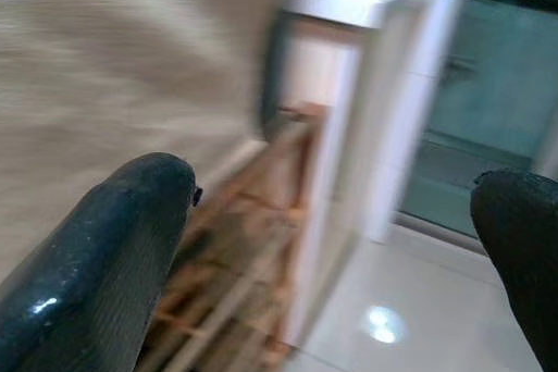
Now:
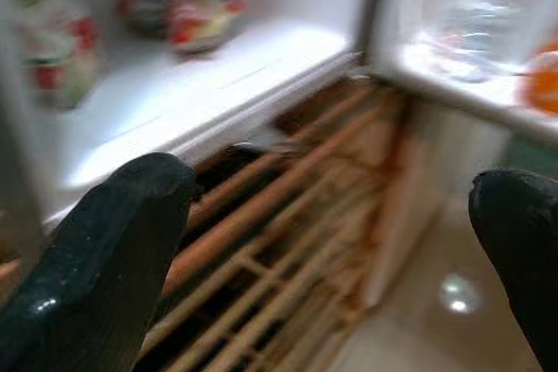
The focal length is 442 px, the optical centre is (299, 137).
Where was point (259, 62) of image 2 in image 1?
hidden
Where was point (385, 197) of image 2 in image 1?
[296, 235]
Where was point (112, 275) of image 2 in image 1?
on the gripper
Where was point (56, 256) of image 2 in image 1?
on the gripper
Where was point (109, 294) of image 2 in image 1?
on the gripper
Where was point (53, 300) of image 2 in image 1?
on the gripper
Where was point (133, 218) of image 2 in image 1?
on the gripper
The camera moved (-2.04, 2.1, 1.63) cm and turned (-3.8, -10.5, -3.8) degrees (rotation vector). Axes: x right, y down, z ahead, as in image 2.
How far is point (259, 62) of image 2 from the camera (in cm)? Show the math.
In image 1: hidden, so can't triangulate
Depth by eye ≈ 45.2 cm
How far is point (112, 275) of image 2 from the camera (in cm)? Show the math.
In image 1: it moves with the camera, so can't triangulate
Depth by eye ≈ 6.4 cm
